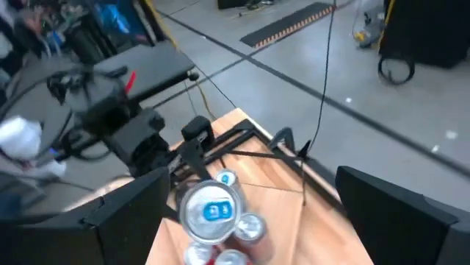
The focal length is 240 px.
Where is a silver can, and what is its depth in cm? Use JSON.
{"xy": [250, 234], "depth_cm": 42.9}
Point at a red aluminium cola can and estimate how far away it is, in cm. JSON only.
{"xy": [201, 253], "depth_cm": 42.7}
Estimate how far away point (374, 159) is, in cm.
158.0
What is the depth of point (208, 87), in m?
2.757
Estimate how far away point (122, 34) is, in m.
1.041
